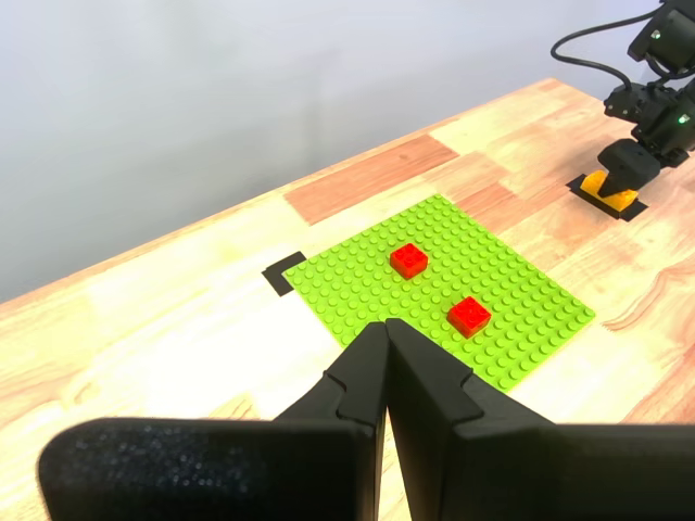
Is the baseplate seen at (510, 327) set back farther from the camera than the surface at (619, 420)?
A: No
B: Yes
Answer: B
What's the z-distance of the surface at (336, 137) from the camera?
A: 81.6 cm
B: 219.4 cm
C: 133.8 cm
D: 49.8 cm
Answer: C
In this image, which is closer: the surface at (268, 111) or the yellow brick seen at (623, 200)?
A: the yellow brick seen at (623, 200)
B: the surface at (268, 111)
Answer: A
Which has the lower depth value, the surface at (505, 504) or the surface at (235, 389)?
A: the surface at (505, 504)
B: the surface at (235, 389)
Answer: A
need distance the yellow brick seen at (623, 200) to the surface at (268, 111)
A: 33.1 cm
B: 20.4 cm
C: 53.5 cm
D: 86.5 cm
Answer: D
From the camera, how far is the surface at (415, 384)?
A: 7.4 cm
B: 4.0 cm
Answer: A
depth of the surface at (393, 462)
A: 25.1 cm
B: 37.1 cm
Answer: B
